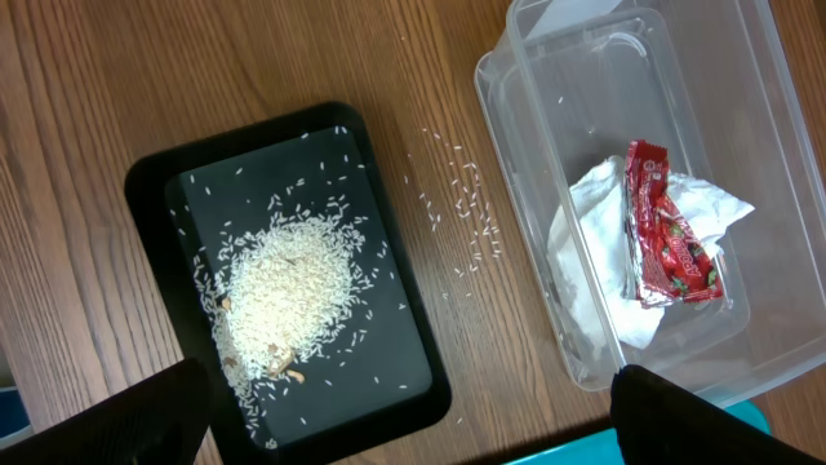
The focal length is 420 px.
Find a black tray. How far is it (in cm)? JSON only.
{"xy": [359, 412], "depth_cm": 36.9}
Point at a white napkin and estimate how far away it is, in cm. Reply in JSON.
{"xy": [713, 208], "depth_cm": 34.4}
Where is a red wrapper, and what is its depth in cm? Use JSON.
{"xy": [673, 273], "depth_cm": 33.2}
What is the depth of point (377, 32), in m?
0.365
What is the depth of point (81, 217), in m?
0.343
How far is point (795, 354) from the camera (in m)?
0.315
